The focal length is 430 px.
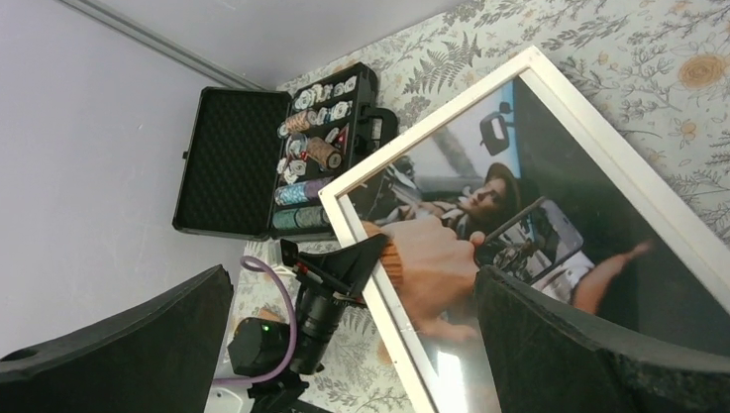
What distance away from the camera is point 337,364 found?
2.337ft

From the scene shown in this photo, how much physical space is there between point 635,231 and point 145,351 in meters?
0.465

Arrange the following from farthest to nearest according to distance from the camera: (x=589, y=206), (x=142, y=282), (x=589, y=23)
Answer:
(x=142, y=282)
(x=589, y=23)
(x=589, y=206)

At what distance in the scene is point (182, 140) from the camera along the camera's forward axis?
38.12 inches

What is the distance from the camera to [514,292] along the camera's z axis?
0.365 ft

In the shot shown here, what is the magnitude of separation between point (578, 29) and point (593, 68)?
6.9cm

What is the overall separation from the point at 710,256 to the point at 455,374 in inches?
10.42

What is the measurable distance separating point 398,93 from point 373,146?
114mm

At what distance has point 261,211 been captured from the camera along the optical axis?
876mm

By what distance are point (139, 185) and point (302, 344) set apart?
1.903 ft

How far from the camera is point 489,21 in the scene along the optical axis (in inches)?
27.31

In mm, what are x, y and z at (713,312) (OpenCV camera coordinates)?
(309, 94, 381)

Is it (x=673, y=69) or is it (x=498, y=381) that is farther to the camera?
(x=673, y=69)

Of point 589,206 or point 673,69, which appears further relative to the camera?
point 673,69

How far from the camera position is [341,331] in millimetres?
728

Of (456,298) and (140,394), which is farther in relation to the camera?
(456,298)

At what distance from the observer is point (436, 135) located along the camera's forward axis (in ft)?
1.860

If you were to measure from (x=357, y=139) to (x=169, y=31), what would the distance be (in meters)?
0.496

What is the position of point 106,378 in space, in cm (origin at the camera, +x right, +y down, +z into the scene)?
(-4.5, 3.0, 7.2)

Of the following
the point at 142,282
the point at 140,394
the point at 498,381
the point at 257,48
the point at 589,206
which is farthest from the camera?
the point at 257,48

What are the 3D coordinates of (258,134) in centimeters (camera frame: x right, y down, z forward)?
(-23.3, -15.7, 93.1)

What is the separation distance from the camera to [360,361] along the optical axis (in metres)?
0.681

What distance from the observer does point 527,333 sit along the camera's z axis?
0.334ft
